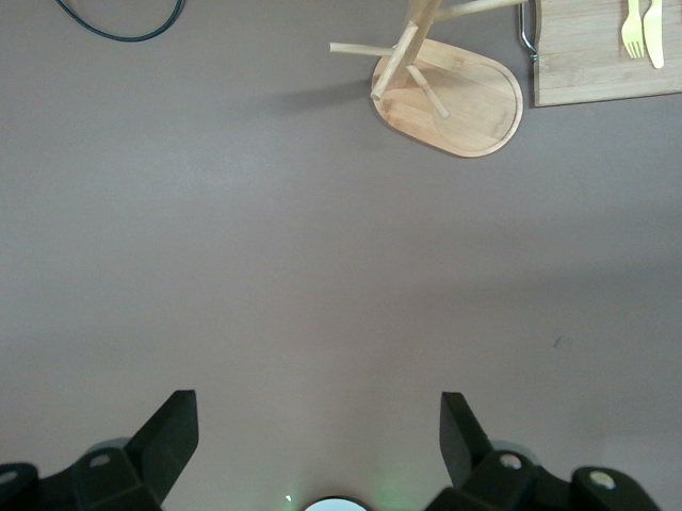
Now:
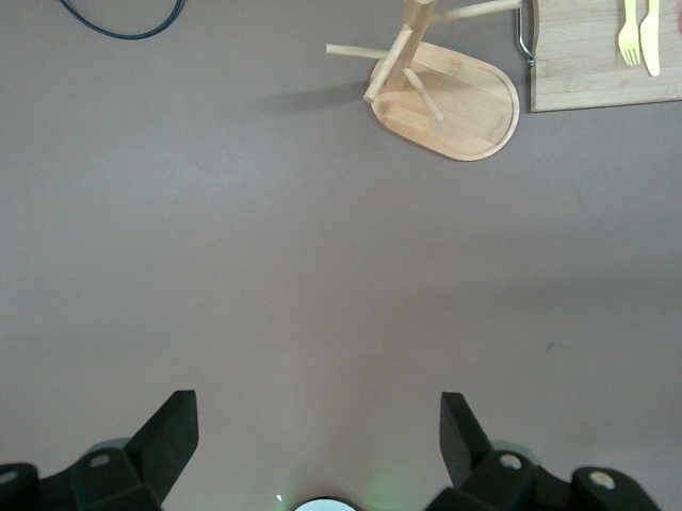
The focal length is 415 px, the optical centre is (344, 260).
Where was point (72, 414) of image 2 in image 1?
[80, 418]
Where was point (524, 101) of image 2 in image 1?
[528, 96]
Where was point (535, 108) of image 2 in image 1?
[539, 102]
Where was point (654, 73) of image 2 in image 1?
[658, 66]
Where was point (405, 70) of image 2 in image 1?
[409, 67]
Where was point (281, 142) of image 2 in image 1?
[285, 141]
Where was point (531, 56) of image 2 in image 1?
[534, 51]
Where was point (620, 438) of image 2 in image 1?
[629, 431]
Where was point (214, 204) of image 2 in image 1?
[218, 206]
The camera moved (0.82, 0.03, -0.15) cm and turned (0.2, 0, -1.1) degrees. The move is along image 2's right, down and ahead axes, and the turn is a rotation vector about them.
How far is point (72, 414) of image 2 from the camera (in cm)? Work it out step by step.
In image 1: (80, 418)
Lens distortion: small
Corrected for the turn = (80, 418) rotated by (-0.2, 0, 1.1) degrees = (77, 415)
Parallax in x = 77 - 72 = 5 px, too small to triangulate
Depth by eye ≈ 70.1 cm
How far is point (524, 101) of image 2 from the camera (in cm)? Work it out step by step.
In image 1: (528, 96)
Lens distortion: small
Corrected for the turn = (528, 96) rotated by (-0.2, 0, 1.1) degrees = (531, 101)
Parallax in x = 531 - 524 = 7 px, too small to triangulate
Depth by eye ≈ 58.8 cm
